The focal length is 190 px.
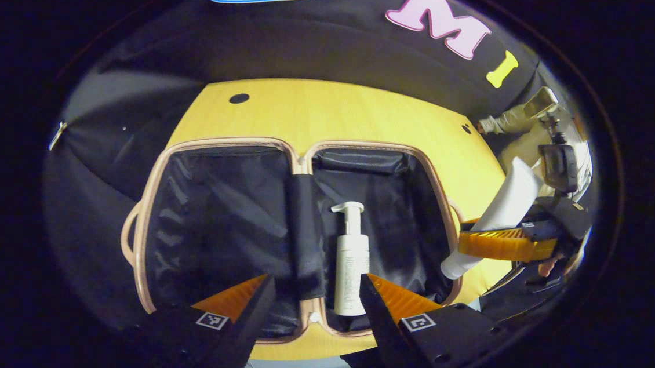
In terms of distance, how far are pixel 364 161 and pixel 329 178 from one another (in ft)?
0.227

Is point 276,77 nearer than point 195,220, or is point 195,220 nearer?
point 195,220

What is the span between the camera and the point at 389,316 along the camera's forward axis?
7.2cm

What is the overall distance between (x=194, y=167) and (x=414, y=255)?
1.288 feet

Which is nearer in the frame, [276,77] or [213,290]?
[213,290]

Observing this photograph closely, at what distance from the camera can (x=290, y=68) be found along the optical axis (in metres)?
0.423

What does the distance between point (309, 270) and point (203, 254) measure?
146 millimetres

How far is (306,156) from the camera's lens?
0.847 feet

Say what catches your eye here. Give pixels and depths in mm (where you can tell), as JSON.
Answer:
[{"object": "white pump bottle", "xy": [350, 267], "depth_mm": 210}, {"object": "tube", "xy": [499, 215]}, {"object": "yellow wooden table", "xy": [326, 110], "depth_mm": 438}, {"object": "sleeve", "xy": [505, 122]}, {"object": "suitcase", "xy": [227, 141], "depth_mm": 244}]

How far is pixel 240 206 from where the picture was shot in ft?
0.749

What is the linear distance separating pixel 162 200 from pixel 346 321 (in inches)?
12.84

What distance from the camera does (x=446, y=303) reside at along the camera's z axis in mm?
175

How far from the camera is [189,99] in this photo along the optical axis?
404 mm

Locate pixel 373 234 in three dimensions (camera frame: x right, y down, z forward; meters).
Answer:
(0.071, 0.089, 0.270)

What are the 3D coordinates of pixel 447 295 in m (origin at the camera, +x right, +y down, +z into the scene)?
(0.186, 0.186, 0.186)

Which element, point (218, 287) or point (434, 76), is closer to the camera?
point (218, 287)

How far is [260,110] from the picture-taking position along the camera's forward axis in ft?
1.312

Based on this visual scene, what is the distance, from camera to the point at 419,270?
24.5 cm
